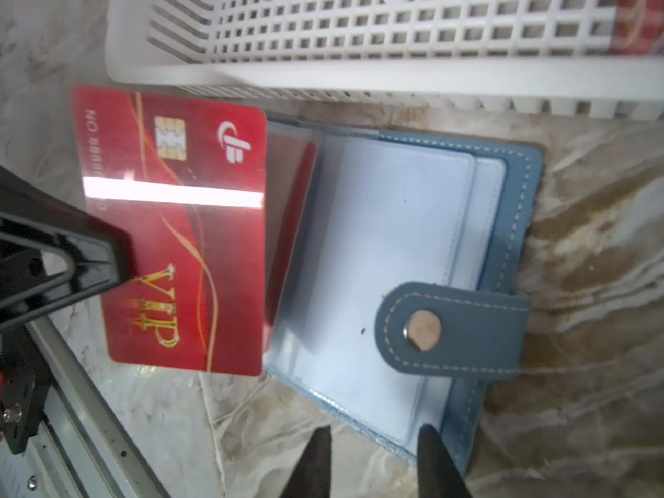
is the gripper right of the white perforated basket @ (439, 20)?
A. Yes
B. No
B. No
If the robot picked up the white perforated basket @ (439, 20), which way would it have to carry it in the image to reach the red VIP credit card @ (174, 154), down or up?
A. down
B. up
A. down
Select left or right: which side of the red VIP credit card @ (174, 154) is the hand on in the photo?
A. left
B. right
B. right
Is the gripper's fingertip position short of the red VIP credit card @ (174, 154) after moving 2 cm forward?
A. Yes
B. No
A. Yes
